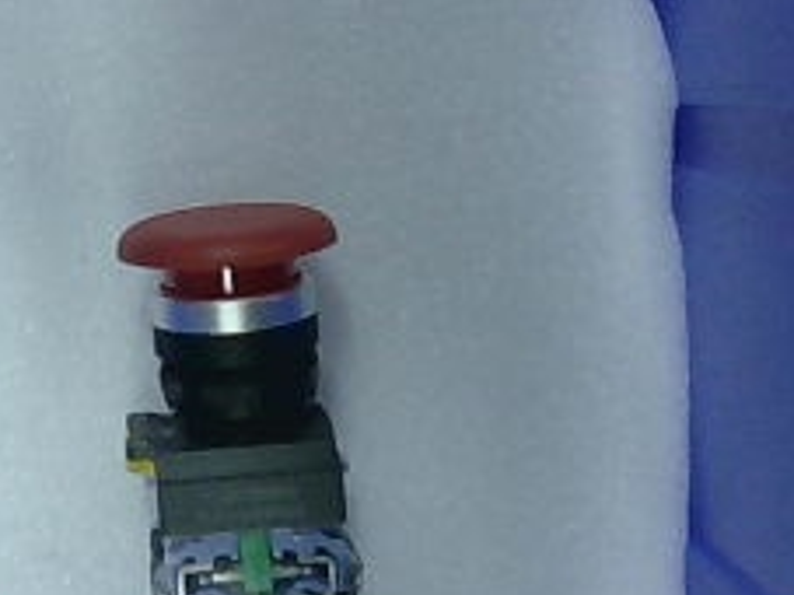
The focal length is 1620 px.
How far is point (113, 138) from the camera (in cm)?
29.9
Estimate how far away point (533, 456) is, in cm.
30.8
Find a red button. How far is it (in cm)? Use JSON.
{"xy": [218, 250], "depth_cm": 26.7}
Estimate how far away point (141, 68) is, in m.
0.298
